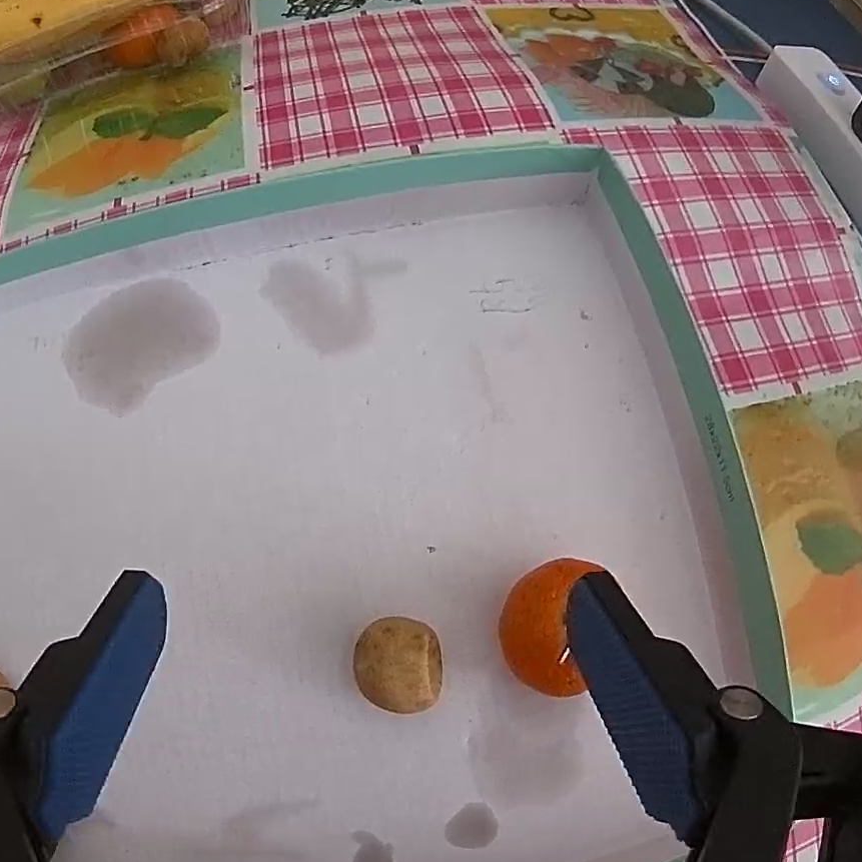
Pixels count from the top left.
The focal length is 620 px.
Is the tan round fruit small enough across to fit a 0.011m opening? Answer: No.
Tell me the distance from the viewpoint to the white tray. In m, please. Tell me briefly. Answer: Approximately 0.191m.
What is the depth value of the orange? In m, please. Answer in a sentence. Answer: It's roughly 0.141m from the lens.
